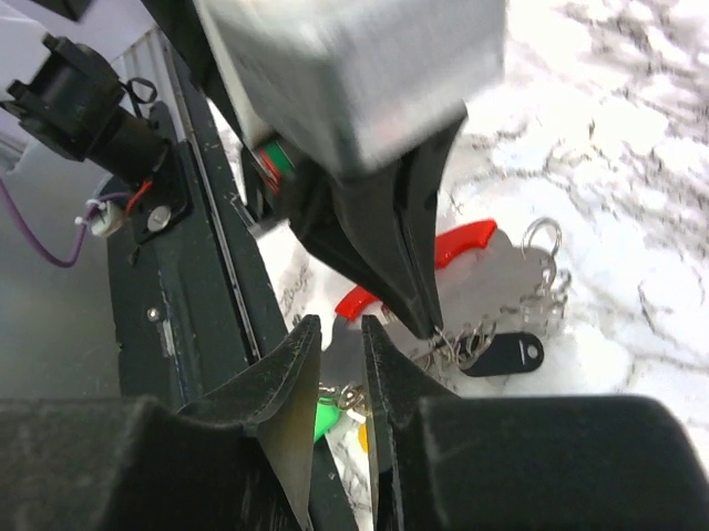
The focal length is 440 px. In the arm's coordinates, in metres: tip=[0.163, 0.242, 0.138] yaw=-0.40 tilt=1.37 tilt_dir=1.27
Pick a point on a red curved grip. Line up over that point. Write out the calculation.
Red curved grip: pixel (469, 237)
Where the gripper would land: (438, 392)
Error right in the picture ≈ 0.035 m
Error up in the picture ≈ 0.073 m
Picture right, in the arm's axes = (cos(yaw), sin(yaw)) = (cos(-0.40), sin(-0.40)) = (0.921, -0.389)
Picture up, in the arm's axes = (-sin(yaw), cos(yaw)) = (0.389, 0.921)
Move = error right × picture right + error up × picture up = 0.035 × (0.921, -0.389) + 0.073 × (0.389, 0.921) = (0.061, 0.054) m
New position = tip + move = (0.163, 0.242) + (0.061, 0.054) = (0.224, 0.296) m
Length of the move = √(0.061² + 0.054²) = 0.081 m
Lined up before moving (within 0.02 m)? 0.081 ≥ 0.02, so no
